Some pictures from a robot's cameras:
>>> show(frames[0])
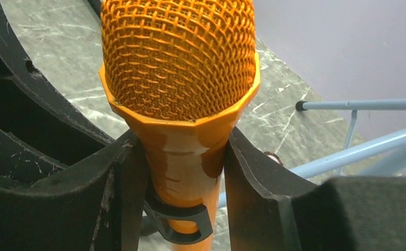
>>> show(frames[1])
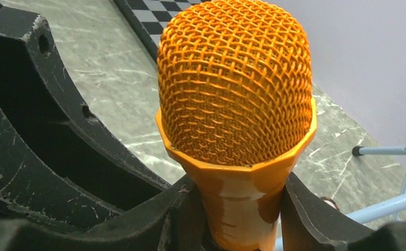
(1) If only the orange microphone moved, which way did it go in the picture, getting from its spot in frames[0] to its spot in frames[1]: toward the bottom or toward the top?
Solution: Toward the bottom.
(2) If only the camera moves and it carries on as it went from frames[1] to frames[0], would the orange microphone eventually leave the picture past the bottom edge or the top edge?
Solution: The top edge.
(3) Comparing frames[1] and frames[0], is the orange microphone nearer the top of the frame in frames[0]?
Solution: Yes.
